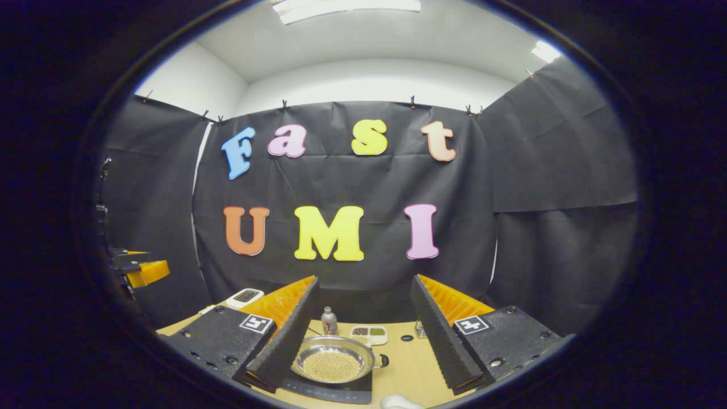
**What distance is there between the surface at (363, 115) and the surface at (216, 145)?**
42.4 inches

**Work out how far the surface at (471, 110) is from the camera's viewpoint.**
39.4 inches

**Estimate the camera's range to the surface at (450, 102).**
40.3 inches

**What's the distance between the surface at (450, 102) and the surface at (289, 157)?**
47.6 inches

**Tell me how far into the scene the surface at (359, 145) sits, measured from the camera.**
37.2 inches

**Length of the straight line joining the surface at (247, 170) and the surface at (359, 145)?**
27.0 inches

